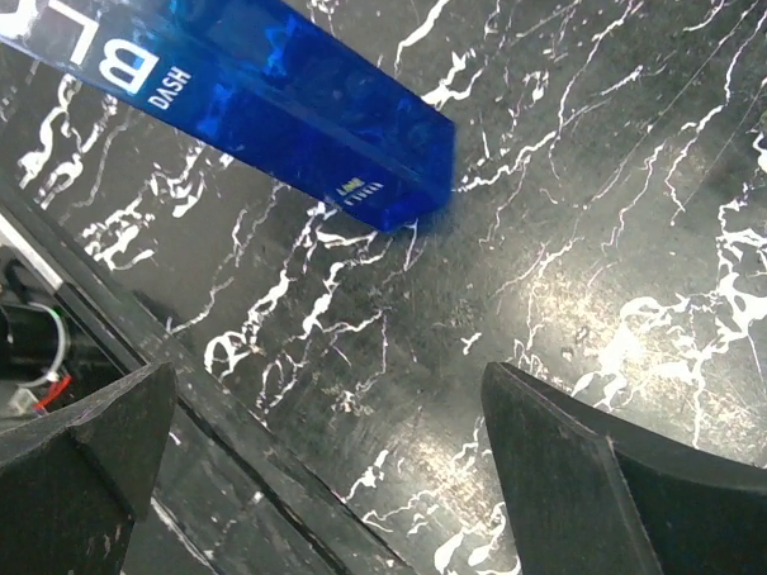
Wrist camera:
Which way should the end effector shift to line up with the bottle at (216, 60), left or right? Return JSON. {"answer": "left"}
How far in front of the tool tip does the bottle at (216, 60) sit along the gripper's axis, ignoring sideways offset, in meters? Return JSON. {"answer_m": 0.155}
